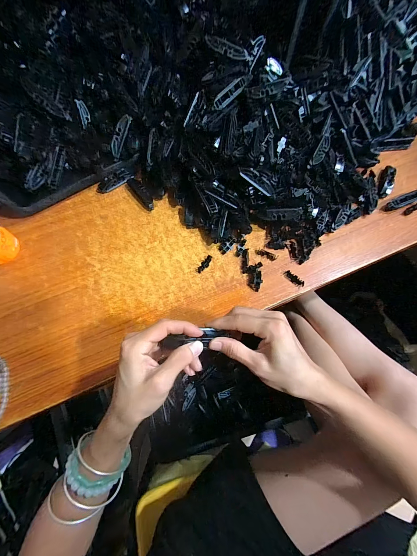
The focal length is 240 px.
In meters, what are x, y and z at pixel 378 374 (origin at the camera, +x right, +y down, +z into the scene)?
(0.298, 0.169, 0.415)

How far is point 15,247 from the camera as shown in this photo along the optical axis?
397 millimetres

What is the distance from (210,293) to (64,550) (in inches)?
12.72

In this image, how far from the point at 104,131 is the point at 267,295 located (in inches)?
16.27

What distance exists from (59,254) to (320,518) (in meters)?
0.526

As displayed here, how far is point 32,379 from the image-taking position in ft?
1.112

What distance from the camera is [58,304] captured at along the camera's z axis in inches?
14.74

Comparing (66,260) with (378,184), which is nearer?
(66,260)

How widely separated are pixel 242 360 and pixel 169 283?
7.62 inches

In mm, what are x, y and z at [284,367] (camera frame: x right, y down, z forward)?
(72, 86, 226)

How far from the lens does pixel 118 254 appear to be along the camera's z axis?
0.407 m

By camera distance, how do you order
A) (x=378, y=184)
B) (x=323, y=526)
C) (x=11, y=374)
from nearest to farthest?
(x=323, y=526), (x=11, y=374), (x=378, y=184)

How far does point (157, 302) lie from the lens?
37.8 centimetres

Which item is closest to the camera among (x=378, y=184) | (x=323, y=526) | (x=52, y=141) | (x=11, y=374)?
(x=323, y=526)

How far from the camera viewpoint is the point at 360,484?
0.276m

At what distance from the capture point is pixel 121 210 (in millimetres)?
440

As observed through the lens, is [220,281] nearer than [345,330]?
Yes

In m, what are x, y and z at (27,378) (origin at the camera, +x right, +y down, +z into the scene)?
(-0.259, 0.144, 0.338)

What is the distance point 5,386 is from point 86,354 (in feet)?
0.371

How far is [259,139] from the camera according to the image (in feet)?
1.247

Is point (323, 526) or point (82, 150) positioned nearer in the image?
point (323, 526)

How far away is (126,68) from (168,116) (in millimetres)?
119

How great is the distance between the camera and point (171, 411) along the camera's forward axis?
68.8cm
